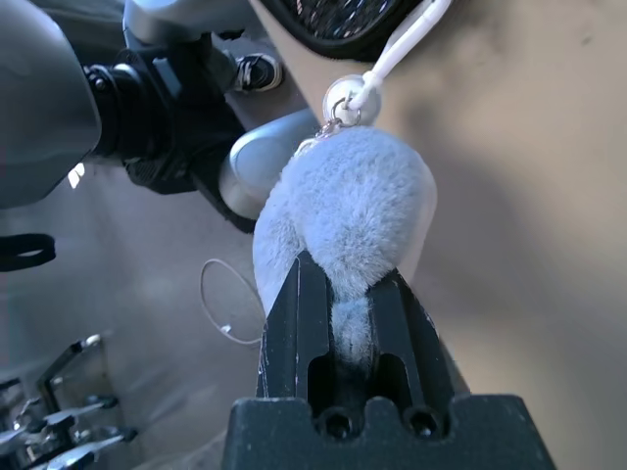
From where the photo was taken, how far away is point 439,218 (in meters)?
0.154

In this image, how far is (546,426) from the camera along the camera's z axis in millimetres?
138

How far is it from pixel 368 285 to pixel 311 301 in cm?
1.6

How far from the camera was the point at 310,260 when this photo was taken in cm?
9.9

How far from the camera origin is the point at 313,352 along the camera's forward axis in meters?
0.075

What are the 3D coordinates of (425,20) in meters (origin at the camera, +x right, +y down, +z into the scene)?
(0.041, -0.076, 0.134)

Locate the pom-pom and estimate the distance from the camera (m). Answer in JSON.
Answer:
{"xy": [342, 195], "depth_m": 0.103}

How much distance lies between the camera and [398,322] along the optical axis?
0.084 m

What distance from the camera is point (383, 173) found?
3.98 inches

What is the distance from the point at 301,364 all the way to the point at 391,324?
2.2 centimetres

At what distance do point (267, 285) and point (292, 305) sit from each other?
0.078 ft

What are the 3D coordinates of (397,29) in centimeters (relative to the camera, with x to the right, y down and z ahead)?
(3.4, -7.8, 14.5)

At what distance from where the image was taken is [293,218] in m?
0.110

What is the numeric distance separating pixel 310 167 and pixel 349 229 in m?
0.024

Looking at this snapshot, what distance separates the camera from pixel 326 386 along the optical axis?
0.258 feet
